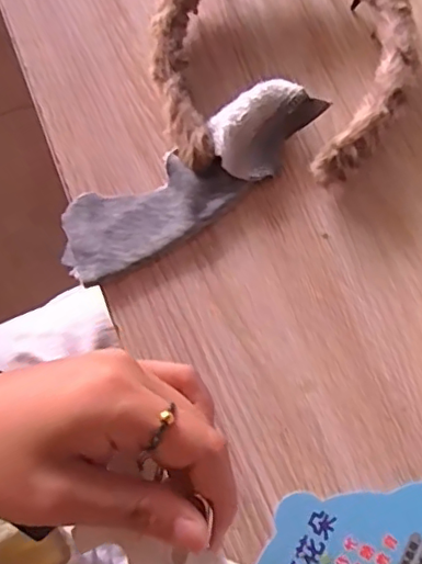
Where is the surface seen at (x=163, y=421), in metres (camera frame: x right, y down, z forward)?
(-0.016, 0.047, 0.200)

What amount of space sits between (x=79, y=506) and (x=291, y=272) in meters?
0.195

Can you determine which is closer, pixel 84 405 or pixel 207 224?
pixel 84 405

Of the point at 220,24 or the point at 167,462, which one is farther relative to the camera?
the point at 220,24

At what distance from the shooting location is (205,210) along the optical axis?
1.149ft

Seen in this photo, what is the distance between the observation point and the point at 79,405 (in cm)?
19.8

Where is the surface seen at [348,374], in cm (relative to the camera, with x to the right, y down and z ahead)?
(7.5, 5.1, 33.3)

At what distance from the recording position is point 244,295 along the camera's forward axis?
13.63 inches

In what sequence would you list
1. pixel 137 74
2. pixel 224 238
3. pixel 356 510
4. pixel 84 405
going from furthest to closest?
pixel 137 74
pixel 224 238
pixel 356 510
pixel 84 405

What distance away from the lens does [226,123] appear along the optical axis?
14.03 inches

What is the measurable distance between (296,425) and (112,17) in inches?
11.03

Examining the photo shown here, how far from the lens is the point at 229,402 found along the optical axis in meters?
0.328

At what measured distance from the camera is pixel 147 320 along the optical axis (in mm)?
340

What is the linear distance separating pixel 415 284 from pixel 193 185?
0.138 metres

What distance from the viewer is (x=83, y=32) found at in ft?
1.310

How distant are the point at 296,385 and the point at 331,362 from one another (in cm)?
2.3

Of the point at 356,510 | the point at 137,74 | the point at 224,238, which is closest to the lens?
the point at 356,510

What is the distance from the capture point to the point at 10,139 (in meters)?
1.345

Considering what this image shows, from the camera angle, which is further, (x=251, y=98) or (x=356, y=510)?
(x=251, y=98)

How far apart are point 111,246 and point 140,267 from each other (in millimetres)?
21

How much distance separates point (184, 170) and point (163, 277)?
0.061 metres

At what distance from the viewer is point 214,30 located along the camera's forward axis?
0.407 m

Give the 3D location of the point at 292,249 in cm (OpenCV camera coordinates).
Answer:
(4.6, -1.8, 35.5)
